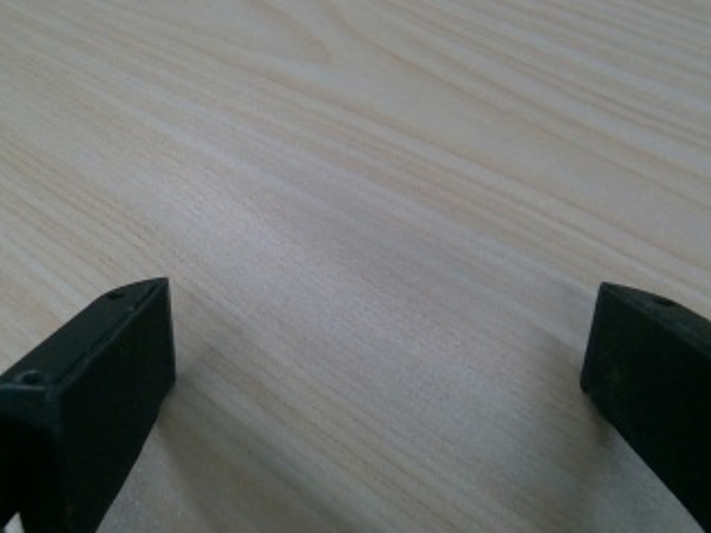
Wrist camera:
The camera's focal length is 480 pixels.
- depth at pixel 318,198: 123 mm
- depth at pixel 472,249: 118 mm
- depth at pixel 172,443: 95 mm
- depth at pixel 585,121: 140 mm
